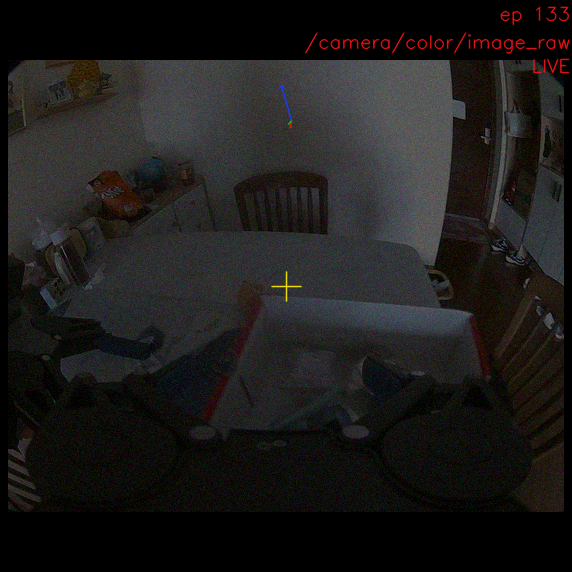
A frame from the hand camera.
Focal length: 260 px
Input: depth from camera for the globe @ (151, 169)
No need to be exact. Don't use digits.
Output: ninety-seven centimetres
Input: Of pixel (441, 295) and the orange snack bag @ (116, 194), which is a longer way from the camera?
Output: pixel (441, 295)
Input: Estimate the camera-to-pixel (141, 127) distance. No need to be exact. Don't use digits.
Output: one hundred one centimetres
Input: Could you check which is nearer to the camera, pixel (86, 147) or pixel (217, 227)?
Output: pixel (86, 147)
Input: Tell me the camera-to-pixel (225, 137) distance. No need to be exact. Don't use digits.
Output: ninety-nine centimetres
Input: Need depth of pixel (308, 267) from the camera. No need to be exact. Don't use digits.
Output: fifty-three centimetres
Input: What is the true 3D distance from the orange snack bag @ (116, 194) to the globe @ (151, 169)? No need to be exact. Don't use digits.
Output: thirty-five centimetres
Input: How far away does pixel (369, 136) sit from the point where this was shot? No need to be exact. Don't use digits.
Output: ninety centimetres
